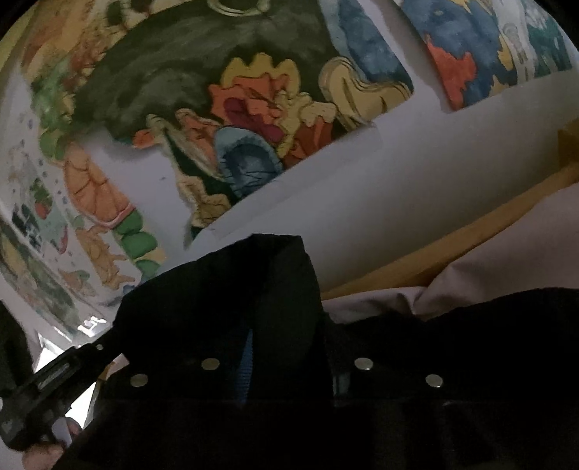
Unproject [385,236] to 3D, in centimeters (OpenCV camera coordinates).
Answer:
(8.8, 0.0, 20.9)

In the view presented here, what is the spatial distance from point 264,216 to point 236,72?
121 millimetres

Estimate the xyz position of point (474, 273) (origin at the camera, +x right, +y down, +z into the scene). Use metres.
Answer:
(0.120, 0.022, 0.120)

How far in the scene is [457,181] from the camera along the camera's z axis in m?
0.169

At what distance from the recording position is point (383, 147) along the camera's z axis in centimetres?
16.3

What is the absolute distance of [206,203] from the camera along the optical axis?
20.0cm

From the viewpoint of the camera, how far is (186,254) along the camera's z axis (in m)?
0.232

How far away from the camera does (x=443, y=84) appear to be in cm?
12.3

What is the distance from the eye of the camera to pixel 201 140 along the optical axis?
0.165 metres

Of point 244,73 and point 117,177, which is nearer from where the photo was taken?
point 244,73

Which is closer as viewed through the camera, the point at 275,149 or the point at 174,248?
the point at 275,149

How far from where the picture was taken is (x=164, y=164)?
0.175 metres

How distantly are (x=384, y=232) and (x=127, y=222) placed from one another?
0.251 m

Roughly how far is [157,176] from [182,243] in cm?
7.5

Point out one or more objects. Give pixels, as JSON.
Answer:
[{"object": "pale bed sheet", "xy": [523, 243]}]

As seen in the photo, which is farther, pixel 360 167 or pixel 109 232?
pixel 109 232

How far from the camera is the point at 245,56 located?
12.5 centimetres
